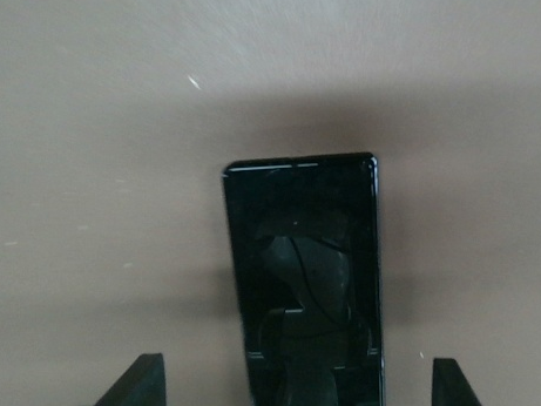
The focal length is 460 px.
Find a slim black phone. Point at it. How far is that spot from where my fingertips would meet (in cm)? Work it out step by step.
Where the fingertips would meet: pixel (302, 367), depth: about 16.4 cm
Slim black phone: pixel (302, 212), depth: about 21.0 cm
Ahead = object depth - fingertip depth = 21.0 - 16.4 = 4.6 cm
Right of the fingertips: about -0.3 cm
Down from the fingertips: about -5.5 cm
Straight-line distance = sqrt(ahead^2 + right^2 + down^2) = sqrt(4.6^2 + (-0.3)^2 + (-5.5)^2) = 7.2 cm
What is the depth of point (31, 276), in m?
0.23
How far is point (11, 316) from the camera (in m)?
0.23
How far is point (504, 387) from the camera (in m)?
0.26
